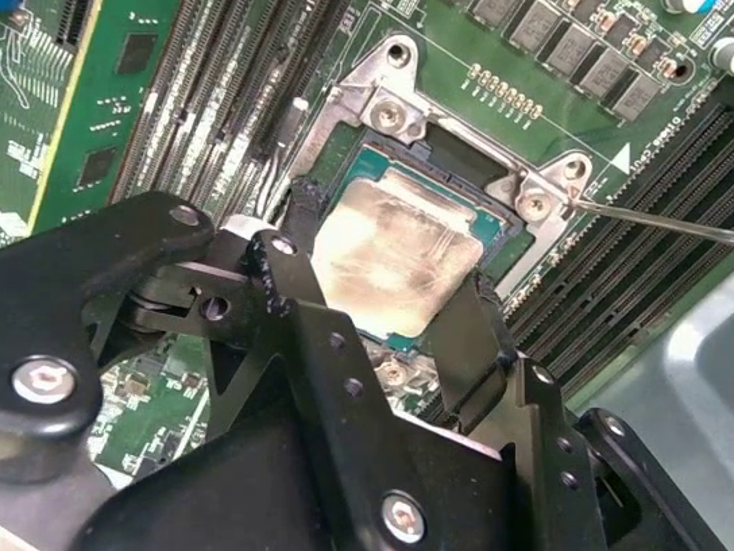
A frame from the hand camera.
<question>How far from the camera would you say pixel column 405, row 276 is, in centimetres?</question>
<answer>15.3 cm</answer>
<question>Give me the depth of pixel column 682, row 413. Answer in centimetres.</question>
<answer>15.7 cm</answer>
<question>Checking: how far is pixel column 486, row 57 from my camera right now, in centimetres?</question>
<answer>13.1 cm</answer>
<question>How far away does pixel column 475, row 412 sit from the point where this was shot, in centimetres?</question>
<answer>12.1 cm</answer>
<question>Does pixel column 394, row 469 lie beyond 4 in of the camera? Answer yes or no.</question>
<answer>no</answer>
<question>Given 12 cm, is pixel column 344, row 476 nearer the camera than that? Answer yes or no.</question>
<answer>yes</answer>
